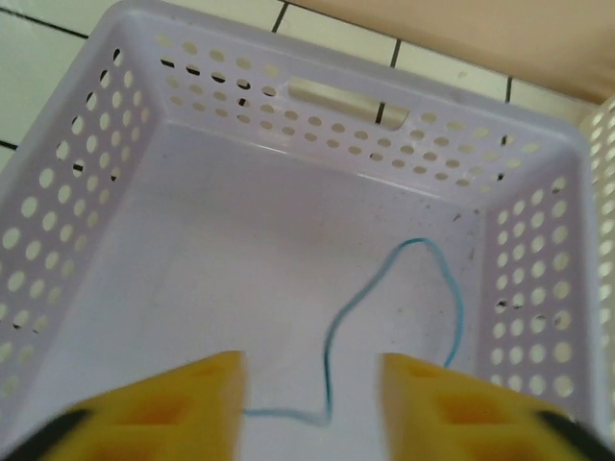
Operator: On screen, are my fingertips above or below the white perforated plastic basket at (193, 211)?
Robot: In the photo, the fingertips are below the white perforated plastic basket at (193, 211).
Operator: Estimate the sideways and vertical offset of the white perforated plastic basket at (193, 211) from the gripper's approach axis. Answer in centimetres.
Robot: Go 7.2 centimeters to the left and 2.1 centimeters down.
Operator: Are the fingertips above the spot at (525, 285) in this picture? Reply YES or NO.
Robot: NO.
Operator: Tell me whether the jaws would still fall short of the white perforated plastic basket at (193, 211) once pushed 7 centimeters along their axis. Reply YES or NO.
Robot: YES
